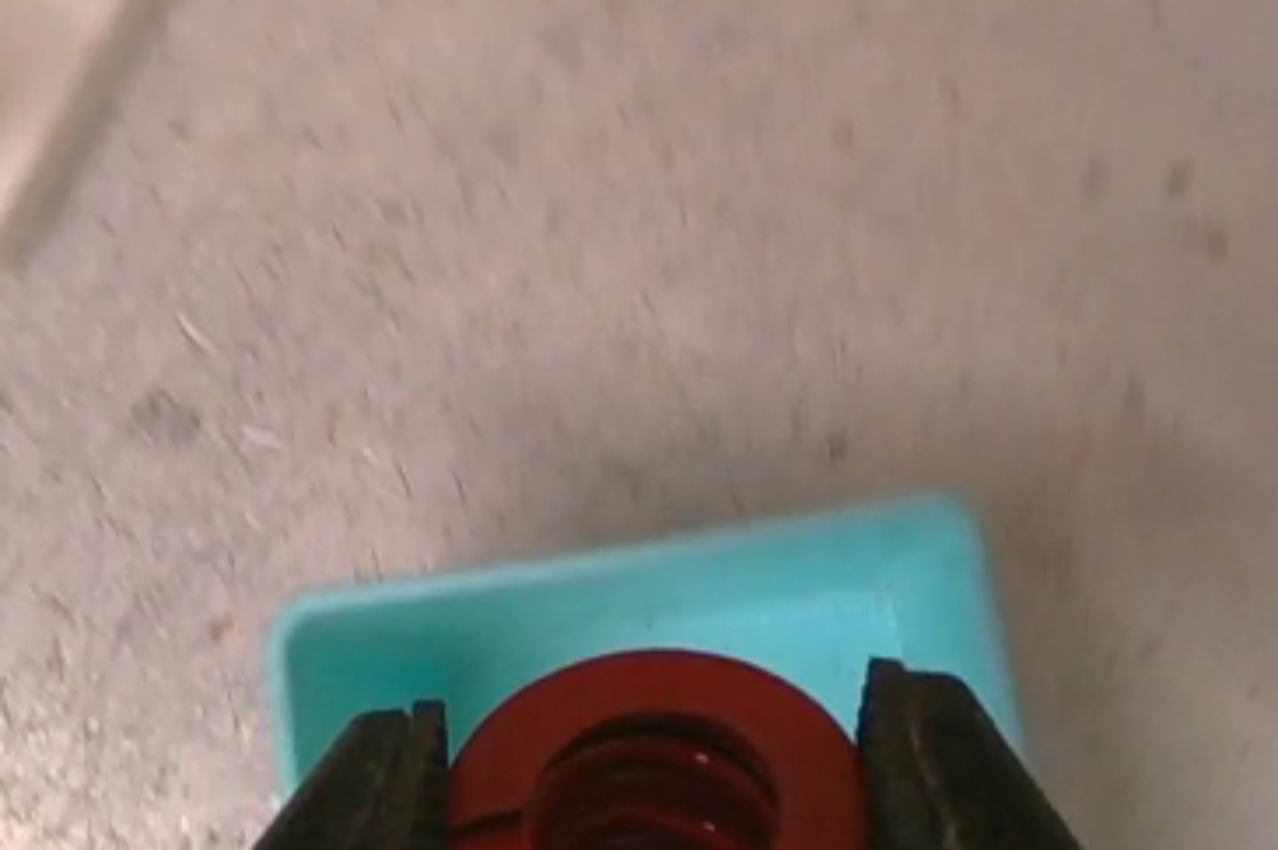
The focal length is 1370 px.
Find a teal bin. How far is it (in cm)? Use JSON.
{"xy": [821, 592], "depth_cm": 25.8}
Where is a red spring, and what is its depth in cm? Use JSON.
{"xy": [656, 809], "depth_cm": 9.8}
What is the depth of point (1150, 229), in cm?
27.7
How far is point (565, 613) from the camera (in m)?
0.252
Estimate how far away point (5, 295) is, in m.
0.299
